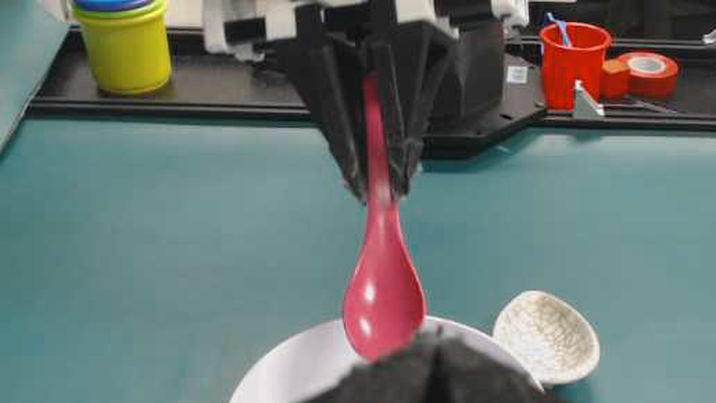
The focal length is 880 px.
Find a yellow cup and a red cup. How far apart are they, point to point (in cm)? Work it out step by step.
Yellow cup: at (126, 46), depth: about 76.4 cm
Red cup: at (576, 63), depth: about 77.3 cm
Difference across the image: about 39.2 cm
Depth difference = 77.3 - 76.4 = 0.9 cm
Total distance = sqrt(difference across the image^2 + depth difference^2) = sqrt(39.2^2 + 0.9^2) = 39.2 cm
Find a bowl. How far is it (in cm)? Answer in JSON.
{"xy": [285, 391], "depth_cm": 43.2}
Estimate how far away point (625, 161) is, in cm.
72.2
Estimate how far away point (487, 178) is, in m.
0.695
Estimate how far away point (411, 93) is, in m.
0.321
